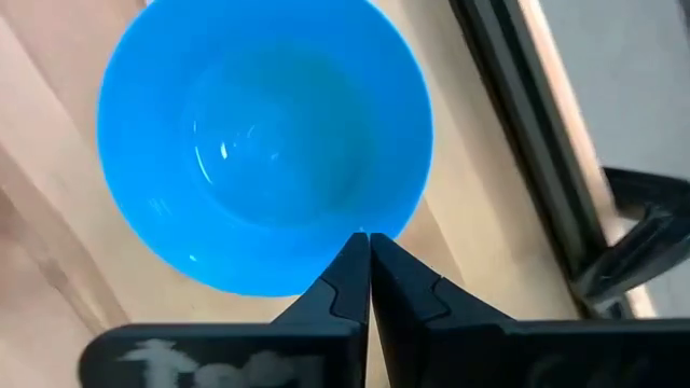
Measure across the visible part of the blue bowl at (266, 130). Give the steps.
Actual span ≈ 12.4 cm
Edge pixels: (98, 148), (431, 148)
Span in the image = 431 - 98 = 333 px
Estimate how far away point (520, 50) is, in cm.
16.0
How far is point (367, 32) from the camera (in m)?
0.14
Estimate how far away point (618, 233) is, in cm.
17.8
